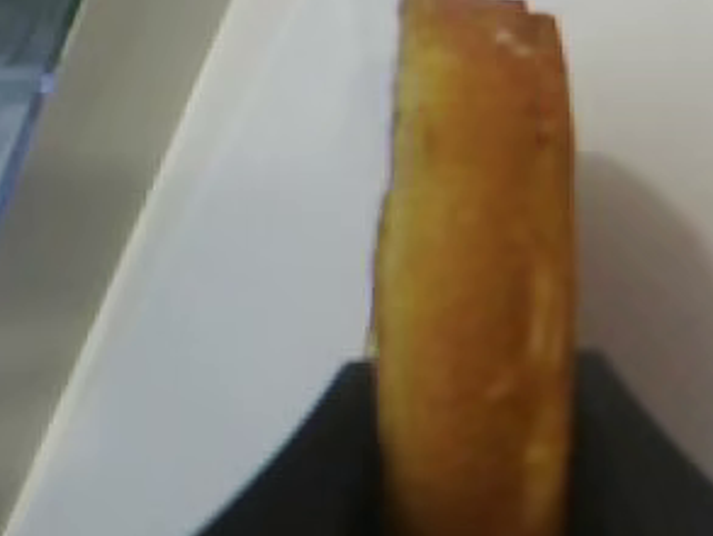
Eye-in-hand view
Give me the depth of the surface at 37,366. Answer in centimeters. 22.9 cm
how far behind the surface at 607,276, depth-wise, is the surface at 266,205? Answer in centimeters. 3.3 cm
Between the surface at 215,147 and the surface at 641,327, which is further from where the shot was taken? the surface at 215,147
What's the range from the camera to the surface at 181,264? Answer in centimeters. 21.7 cm
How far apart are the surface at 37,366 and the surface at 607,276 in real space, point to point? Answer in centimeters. 11.2 cm
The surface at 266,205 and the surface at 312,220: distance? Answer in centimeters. 1.0 cm
